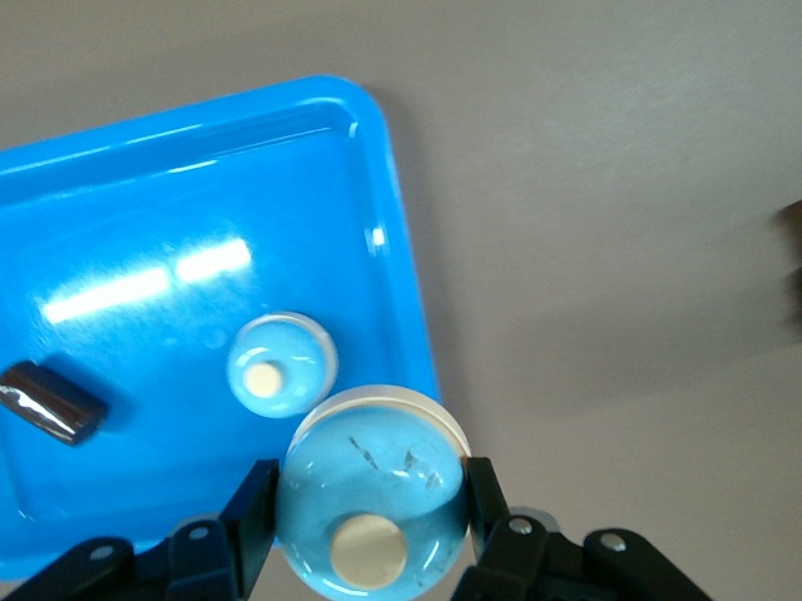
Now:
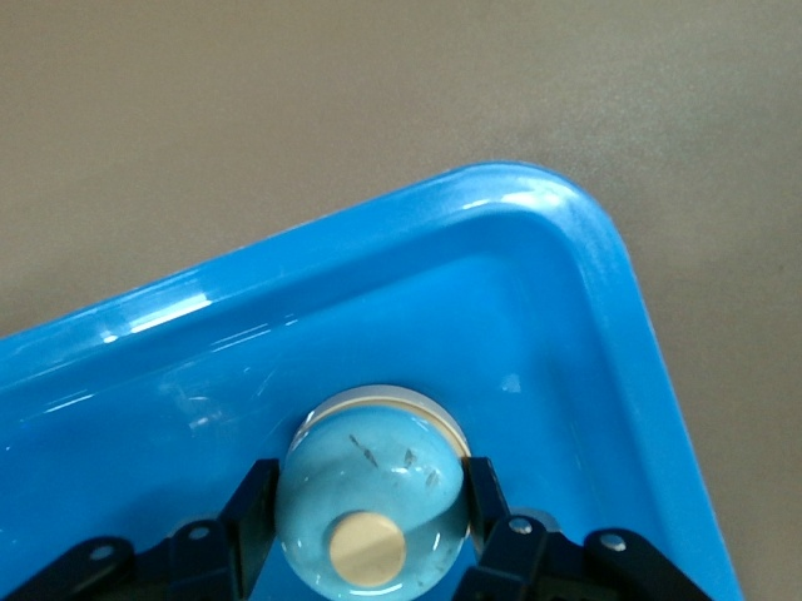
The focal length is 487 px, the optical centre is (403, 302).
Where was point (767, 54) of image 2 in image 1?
[509, 40]
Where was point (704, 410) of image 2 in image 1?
[447, 241]
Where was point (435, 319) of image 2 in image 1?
[303, 165]
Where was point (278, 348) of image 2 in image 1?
[217, 169]
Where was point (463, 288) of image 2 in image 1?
[320, 150]
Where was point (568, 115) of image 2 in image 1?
[393, 60]
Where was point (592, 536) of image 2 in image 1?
on the gripper
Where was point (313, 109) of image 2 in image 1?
[254, 37]
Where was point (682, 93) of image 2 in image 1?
[459, 55]
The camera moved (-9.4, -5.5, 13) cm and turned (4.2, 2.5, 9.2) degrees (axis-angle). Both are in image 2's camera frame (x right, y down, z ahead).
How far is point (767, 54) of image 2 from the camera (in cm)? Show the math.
Same point in image 1: (509, 40)
Lens distortion: small
Without the rotation = (509, 40) rotated by (-4.2, -2.5, -9.2) degrees = (445, 75)
Shift in x = 445 - 767 = -322 px
Pixels from centre = 445 - 403 = 42 px
Depth = (focal length * move right - pixels from centre * move ahead) / shift = (487 * (-9.4) - 42 * 13) / (-322) = (-4577.8 - 546) / (-322) = -5123.8 / (-322) = 15.9 cm
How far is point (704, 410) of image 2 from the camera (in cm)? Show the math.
Same point in image 1: (447, 241)
Lens distortion: small
Without the rotation = (447, 241) rotated by (-4.2, -2.5, -9.2) degrees = (418, 272)
Shift in x = 418 - 704 = -286 px
Pixels from centre = 418 - 403 = 15 px
Depth = (focal length * move right - pixels from centre * move ahead) / shift = (487 * (-9.4) - 15 * 13) / (-286) = (-4577.8 - 195) / (-286) = -4772.8 / (-286) = 16.7 cm
